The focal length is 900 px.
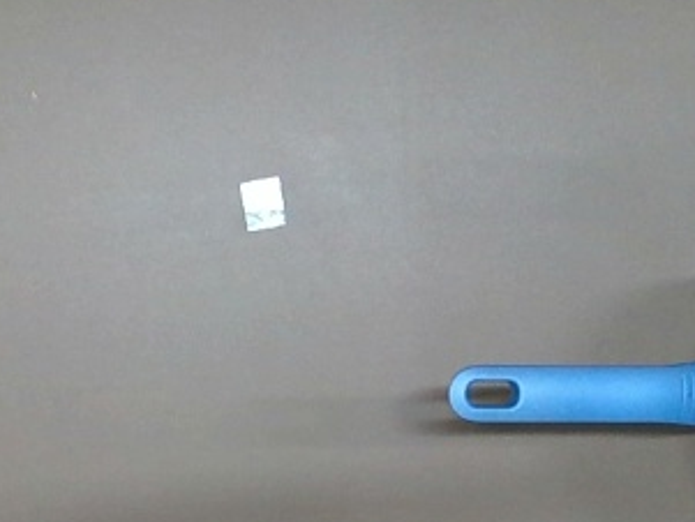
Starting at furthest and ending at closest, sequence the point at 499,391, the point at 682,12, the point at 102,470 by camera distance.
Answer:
the point at 682,12, the point at 102,470, the point at 499,391

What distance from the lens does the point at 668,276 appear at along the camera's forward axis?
585 millimetres

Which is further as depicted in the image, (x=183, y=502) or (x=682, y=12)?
(x=682, y=12)

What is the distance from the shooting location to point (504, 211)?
1.903ft

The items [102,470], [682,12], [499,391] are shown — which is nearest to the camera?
[499,391]

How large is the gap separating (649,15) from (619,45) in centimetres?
2.5

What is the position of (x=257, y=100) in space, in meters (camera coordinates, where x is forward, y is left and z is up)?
(0.573, 0.058, 0.099)

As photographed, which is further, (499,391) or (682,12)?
(682,12)

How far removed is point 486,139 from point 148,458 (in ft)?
0.952

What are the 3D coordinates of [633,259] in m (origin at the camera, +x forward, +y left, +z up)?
(0.584, -0.174, -0.002)

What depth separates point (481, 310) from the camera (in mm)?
575

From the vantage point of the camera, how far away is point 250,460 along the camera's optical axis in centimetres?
55.7

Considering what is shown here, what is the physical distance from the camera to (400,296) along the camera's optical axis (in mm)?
572

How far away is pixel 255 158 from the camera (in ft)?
1.873

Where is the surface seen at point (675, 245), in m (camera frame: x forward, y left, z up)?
(0.586, -0.199, 0.007)

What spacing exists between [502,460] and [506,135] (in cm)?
20.2

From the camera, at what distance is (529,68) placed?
587mm

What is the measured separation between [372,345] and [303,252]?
7.2 cm

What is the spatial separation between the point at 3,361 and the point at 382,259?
250 mm

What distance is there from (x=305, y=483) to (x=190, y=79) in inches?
10.41

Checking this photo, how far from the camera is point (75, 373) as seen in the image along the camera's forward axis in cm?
55.3

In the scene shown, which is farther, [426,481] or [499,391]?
[426,481]

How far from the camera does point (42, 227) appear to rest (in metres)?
0.558
